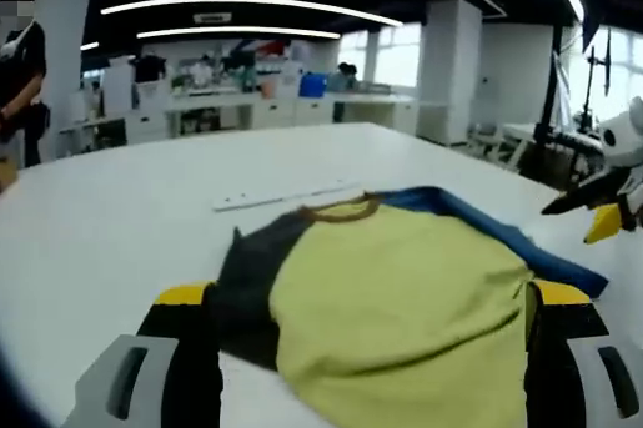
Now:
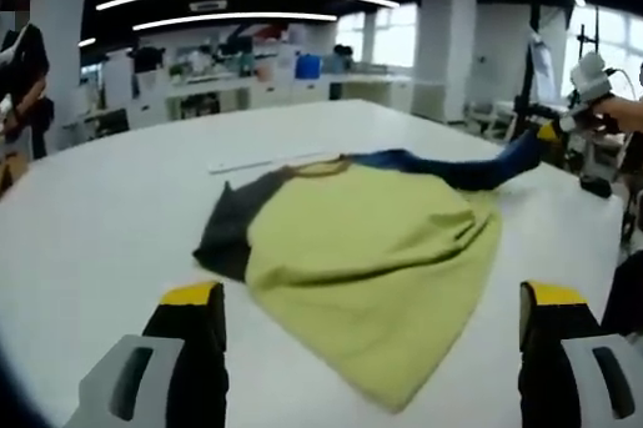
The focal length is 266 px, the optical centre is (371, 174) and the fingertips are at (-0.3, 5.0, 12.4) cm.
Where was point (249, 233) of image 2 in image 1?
[272, 302]
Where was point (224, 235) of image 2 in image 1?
[241, 305]
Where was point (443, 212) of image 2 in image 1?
[499, 269]
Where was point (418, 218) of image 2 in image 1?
[470, 277]
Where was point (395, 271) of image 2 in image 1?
[456, 346]
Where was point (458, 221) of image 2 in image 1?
[514, 278]
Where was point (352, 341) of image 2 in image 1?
out of view
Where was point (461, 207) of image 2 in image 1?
[516, 262]
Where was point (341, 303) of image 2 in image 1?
[401, 392]
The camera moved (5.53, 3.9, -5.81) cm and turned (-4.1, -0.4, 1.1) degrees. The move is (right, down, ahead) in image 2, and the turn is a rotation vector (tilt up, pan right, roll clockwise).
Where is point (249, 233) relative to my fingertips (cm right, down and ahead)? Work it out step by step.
Match in image 1: (272, 302)
Lens distortion: too large to triangulate
Depth by eye ≈ 29.4 cm
Right of the camera ≈ -14.9 cm
Down from the camera ≈ 7.2 cm
Offset = (right, down, depth) - fingertips = (-14.9, 7.2, 29.4) - (-0.3, 5.0, 12.4) = (-14.6, 2.2, 17.0) cm
Between the fingers? no
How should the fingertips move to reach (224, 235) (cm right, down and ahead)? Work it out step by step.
Match in image 1: (241, 305)
Lens distortion: too large to triangulate
Depth by eye ≈ 27.6 cm
Right of the camera ≈ -17.6 cm
Down from the camera ≈ 7.2 cm
Offset = (right, down, depth) - fingertips = (-17.6, 7.2, 27.6) - (-0.3, 5.0, 12.4) = (-17.3, 2.2, 15.2) cm
Between the fingers? no
